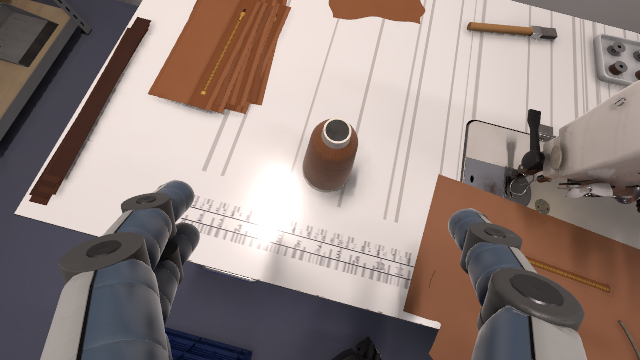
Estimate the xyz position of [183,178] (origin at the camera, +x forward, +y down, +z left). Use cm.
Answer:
(32.3, -0.2, 17.7)

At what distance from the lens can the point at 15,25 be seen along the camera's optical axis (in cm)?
110.6

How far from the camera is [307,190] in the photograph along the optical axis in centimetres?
32.8

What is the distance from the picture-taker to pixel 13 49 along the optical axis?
1.074m

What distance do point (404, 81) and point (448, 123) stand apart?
0.302 feet

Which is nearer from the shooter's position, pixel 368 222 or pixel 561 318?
pixel 561 318

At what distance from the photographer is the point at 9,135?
1.080 meters

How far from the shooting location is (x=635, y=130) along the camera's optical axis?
0.602ft

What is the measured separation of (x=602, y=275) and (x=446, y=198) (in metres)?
0.216

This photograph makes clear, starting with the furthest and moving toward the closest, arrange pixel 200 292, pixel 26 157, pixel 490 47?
pixel 26 157, pixel 200 292, pixel 490 47

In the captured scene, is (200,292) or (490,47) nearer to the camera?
(490,47)

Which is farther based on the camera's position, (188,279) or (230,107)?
(188,279)

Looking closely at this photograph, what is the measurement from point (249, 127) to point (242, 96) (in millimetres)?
48

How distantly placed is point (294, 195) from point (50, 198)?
0.299 metres

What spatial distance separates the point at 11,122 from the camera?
1032 millimetres

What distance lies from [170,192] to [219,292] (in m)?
1.017

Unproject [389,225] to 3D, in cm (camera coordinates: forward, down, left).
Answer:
(32.3, 5.9, -9.0)

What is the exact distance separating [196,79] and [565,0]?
1.174 m

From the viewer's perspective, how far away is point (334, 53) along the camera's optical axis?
38.8 cm

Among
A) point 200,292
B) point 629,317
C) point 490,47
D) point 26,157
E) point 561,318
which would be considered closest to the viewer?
point 561,318

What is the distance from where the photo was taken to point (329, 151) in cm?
23.3

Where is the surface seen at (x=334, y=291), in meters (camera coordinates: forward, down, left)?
(0.298, 0.134, -0.017)

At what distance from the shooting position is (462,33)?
41.5 centimetres
